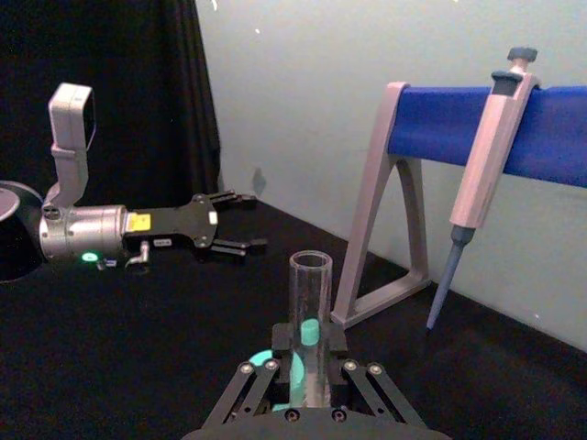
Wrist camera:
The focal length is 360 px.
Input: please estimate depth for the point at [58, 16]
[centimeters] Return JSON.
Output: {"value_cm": 78.3}
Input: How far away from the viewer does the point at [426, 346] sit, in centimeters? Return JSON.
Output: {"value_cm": 39.3}
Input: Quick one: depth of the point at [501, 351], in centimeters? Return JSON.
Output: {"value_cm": 38.1}
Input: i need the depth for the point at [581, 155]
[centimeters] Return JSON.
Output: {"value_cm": 24.5}
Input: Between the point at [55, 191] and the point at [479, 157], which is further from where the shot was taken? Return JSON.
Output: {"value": "point at [55, 191]"}
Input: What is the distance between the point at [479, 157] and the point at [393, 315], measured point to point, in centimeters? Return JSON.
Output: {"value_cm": 24.1}
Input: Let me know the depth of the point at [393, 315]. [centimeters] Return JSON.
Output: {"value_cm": 44.6}
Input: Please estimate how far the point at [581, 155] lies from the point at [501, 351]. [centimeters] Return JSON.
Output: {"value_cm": 23.1}
